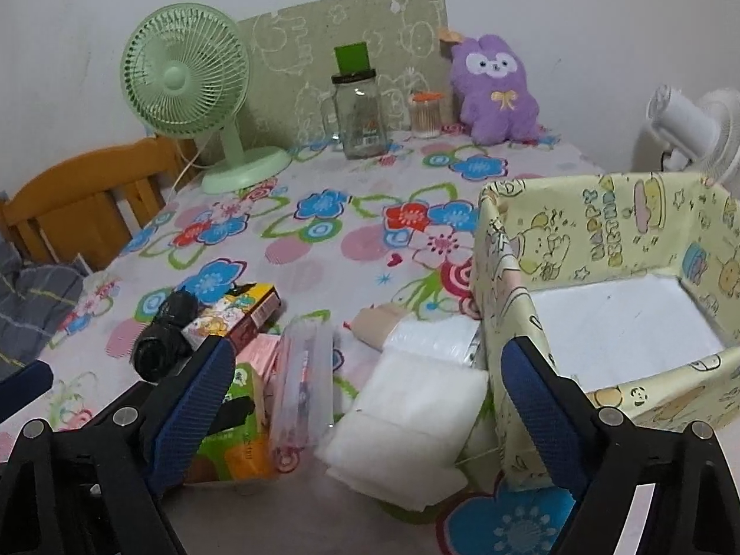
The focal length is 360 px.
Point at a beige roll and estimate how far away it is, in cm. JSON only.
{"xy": [380, 327], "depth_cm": 24.7}
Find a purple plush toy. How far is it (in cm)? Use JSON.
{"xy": [497, 91], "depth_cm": 52.5}
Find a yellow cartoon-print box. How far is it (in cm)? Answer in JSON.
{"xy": [660, 215], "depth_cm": 20.1}
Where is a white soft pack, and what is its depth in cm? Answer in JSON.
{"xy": [412, 427], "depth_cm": 16.9}
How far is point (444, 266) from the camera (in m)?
0.316
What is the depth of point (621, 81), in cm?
59.8
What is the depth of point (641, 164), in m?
0.694
